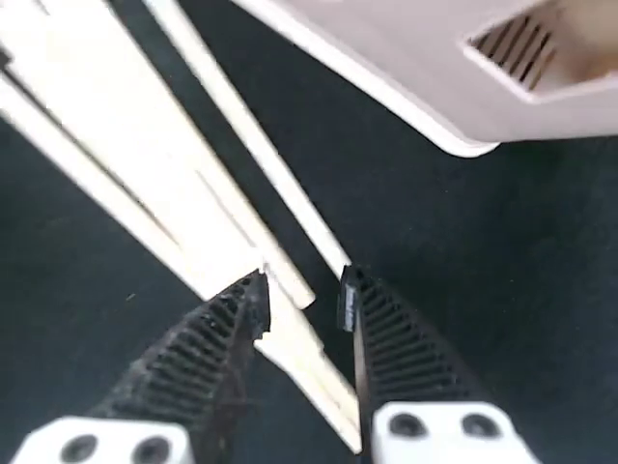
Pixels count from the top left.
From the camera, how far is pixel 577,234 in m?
0.175 metres

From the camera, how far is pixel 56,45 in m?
0.136 metres

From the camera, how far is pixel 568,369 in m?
0.180 metres

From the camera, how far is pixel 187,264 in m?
0.150 metres

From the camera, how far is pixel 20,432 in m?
0.148 metres

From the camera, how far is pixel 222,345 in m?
0.099 metres

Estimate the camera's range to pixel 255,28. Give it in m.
0.144 metres

